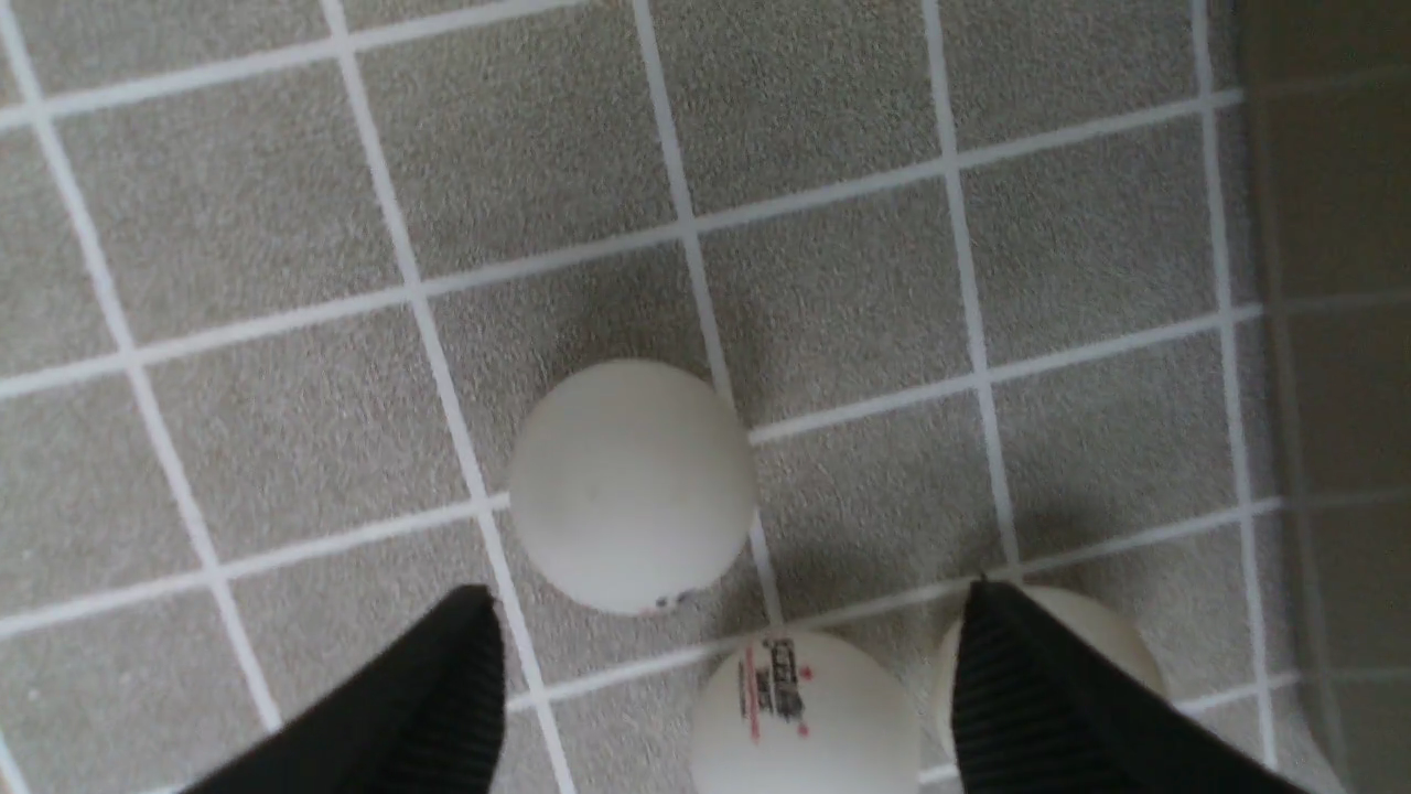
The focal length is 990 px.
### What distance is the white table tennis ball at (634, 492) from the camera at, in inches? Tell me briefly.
Somewhere near 5.8 inches.

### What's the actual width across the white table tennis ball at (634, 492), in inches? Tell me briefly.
1.5 inches, roughly.

